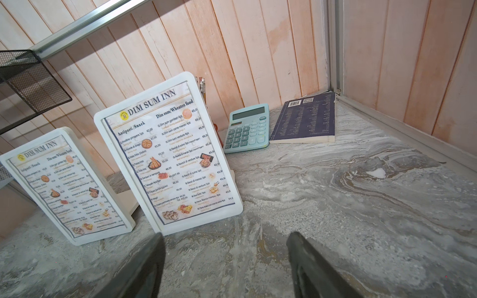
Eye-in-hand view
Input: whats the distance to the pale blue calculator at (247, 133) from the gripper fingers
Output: about 358 mm
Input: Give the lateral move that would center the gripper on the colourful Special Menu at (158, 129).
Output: left: 113 mm
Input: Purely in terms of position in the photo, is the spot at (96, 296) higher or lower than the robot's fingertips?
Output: lower
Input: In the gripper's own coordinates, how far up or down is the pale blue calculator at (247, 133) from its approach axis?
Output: down: 80 mm
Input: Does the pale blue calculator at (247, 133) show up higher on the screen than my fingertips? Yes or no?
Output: yes
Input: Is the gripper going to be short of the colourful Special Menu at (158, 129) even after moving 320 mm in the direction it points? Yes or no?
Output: no
